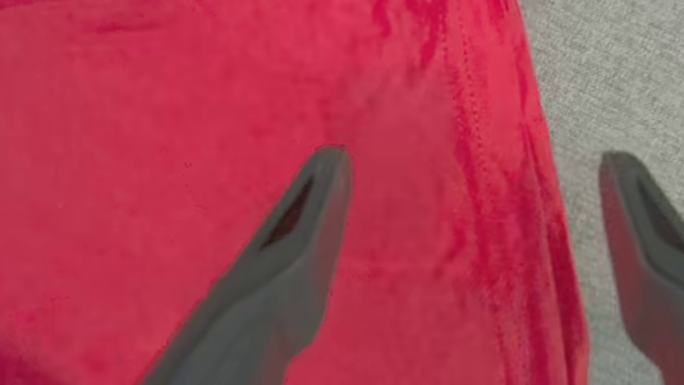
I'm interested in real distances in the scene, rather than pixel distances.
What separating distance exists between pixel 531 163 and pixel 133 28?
0.11 m

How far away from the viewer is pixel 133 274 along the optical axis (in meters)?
0.18

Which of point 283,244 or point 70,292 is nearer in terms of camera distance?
point 283,244

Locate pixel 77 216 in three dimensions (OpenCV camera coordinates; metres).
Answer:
(-0.070, 0.006, 0.185)

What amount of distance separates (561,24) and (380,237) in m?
0.08

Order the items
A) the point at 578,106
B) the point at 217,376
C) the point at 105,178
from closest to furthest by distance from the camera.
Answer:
the point at 217,376, the point at 578,106, the point at 105,178

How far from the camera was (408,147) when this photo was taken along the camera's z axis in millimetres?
169

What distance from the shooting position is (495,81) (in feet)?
0.53

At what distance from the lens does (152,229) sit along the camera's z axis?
0.598 feet

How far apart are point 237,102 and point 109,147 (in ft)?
0.12

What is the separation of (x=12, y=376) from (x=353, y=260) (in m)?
0.09

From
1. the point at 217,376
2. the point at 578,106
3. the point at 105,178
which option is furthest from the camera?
the point at 105,178

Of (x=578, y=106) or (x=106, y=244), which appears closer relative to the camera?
(x=578, y=106)

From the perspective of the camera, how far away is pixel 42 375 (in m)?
0.19

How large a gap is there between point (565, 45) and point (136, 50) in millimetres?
115

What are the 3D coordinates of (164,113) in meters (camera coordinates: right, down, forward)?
(-0.047, -0.022, 0.177)

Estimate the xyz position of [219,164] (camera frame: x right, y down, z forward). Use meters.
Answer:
(-0.032, -0.008, 0.178)

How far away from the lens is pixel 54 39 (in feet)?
0.58

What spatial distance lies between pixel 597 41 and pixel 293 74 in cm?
8.3

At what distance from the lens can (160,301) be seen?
0.18 m

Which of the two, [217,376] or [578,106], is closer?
[217,376]

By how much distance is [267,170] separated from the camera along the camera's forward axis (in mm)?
176

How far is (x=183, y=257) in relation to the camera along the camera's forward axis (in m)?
0.18
